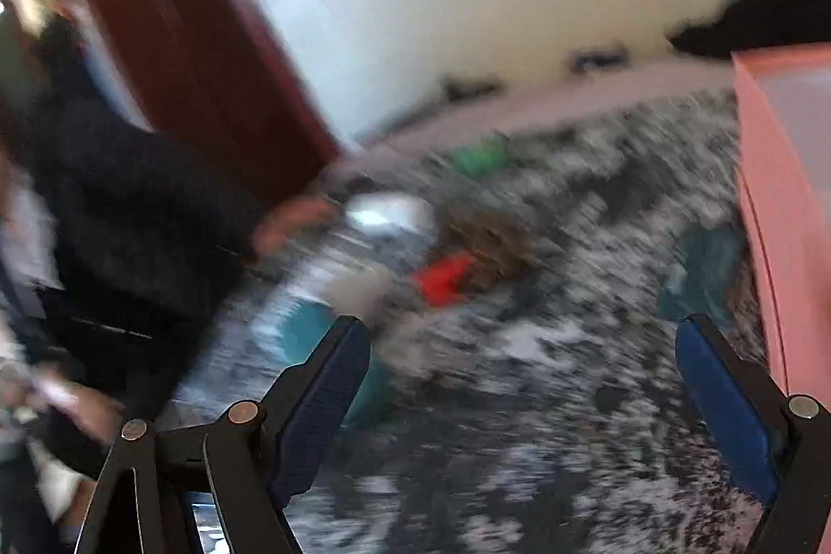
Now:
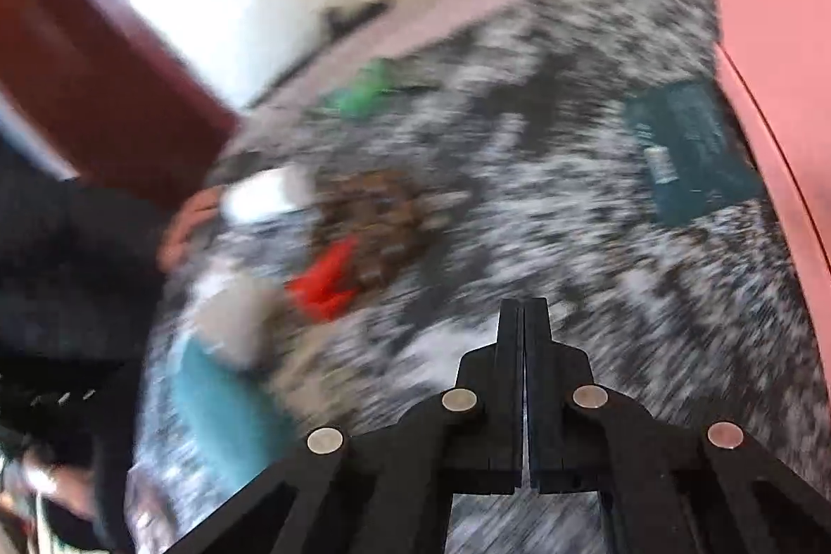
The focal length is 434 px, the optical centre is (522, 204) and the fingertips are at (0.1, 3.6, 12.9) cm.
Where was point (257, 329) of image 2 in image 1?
[376, 306]
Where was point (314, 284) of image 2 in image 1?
[434, 281]
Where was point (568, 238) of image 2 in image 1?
[623, 281]
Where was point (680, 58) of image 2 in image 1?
[720, 177]
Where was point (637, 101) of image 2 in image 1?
[685, 201]
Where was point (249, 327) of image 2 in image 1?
[371, 302]
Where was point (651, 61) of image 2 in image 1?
[699, 175]
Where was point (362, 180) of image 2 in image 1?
[478, 219]
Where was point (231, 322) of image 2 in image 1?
[353, 294]
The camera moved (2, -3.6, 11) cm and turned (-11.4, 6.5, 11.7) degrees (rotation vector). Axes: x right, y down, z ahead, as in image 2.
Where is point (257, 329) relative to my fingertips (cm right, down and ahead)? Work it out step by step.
In image 1: (376, 306)
Lens distortion: too large to triangulate
Estimated depth ≈ 25.8 cm
Right of the camera ≈ -18.9 cm
Down from the camera ≈ 8.9 cm
Offset = (right, down, depth) - fingertips = (-18.9, 8.9, 25.8) - (0.1, 3.6, 12.9) = (-19.0, 5.3, 12.9) cm
Between the fingers? no
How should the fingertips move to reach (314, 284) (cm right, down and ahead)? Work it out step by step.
In image 1: (434, 281)
Lens distortion: too large to triangulate
Estimated depth ≈ 23.4 cm
Right of the camera ≈ -12.3 cm
Down from the camera ≈ 4.7 cm
Offset = (right, down, depth) - fingertips = (-12.3, 4.7, 23.4) - (0.1, 3.6, 12.9) = (-12.4, 1.1, 10.5) cm
Between the fingers? no
